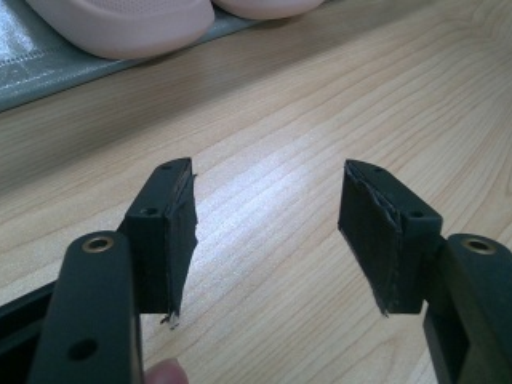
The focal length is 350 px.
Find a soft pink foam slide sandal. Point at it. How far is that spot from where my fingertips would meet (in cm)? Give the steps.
Where the fingertips would meet: at (277, 198), depth: about 11.2 cm
Soft pink foam slide sandal: at (117, 28), depth: about 17.1 cm
Forward = object depth - fingertip depth = 17.1 - 11.2 = 5.9 cm
Right of the fingertips: about -7.4 cm
Down from the fingertips: about -8.3 cm
Total distance = sqrt(forward^2 + right^2 + down^2) = sqrt(5.9^2 + (-7.4)^2 + (-8.3)^2) = 12.6 cm
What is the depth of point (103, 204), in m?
0.16
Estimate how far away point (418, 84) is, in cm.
26.6
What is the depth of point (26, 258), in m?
0.14
